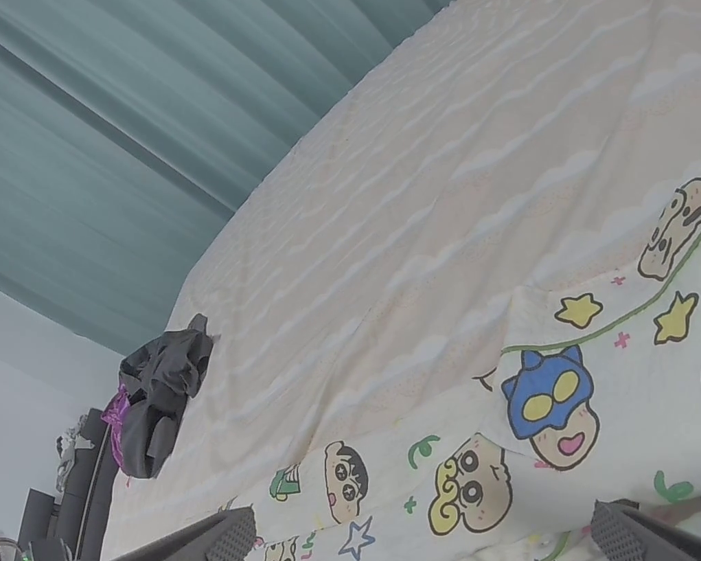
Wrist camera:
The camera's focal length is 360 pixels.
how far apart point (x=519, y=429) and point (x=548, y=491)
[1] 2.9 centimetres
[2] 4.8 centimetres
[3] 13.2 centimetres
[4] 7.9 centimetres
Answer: [1] 2.9 centimetres
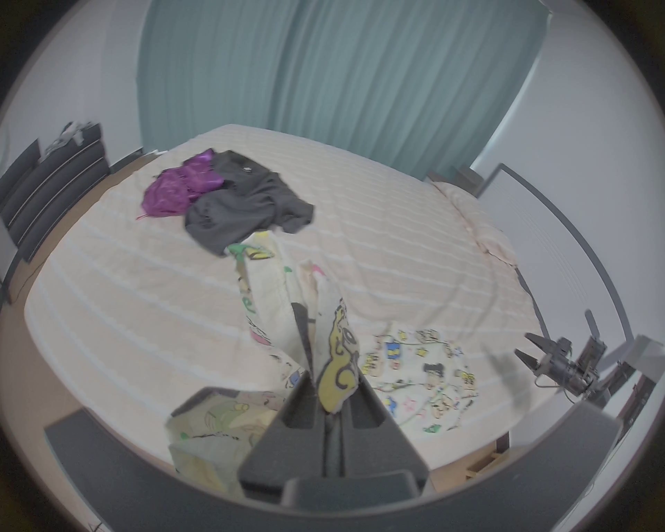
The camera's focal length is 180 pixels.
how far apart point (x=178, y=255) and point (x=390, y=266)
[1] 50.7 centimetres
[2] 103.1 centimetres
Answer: [1] 50.7 centimetres
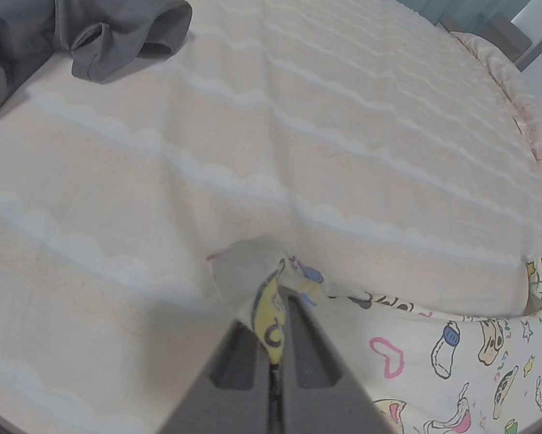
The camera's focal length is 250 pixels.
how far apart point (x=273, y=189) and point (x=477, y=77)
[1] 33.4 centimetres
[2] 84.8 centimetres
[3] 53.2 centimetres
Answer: [2] 84.8 centimetres
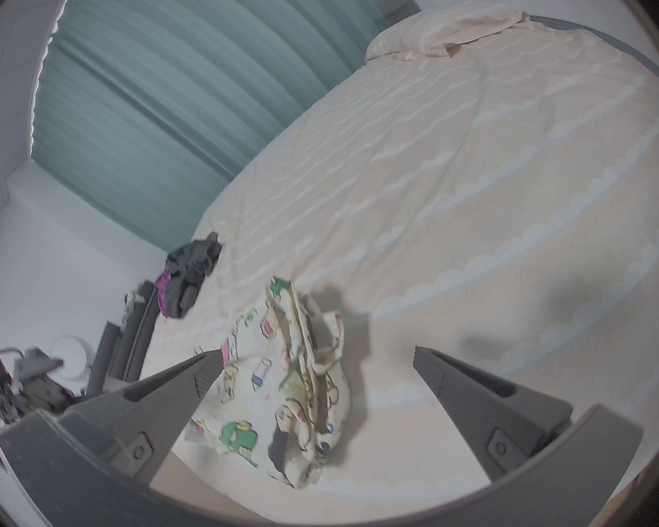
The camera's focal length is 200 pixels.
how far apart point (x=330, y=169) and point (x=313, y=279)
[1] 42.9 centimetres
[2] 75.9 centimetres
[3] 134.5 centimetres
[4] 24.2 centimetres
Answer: [4] 24.2 centimetres
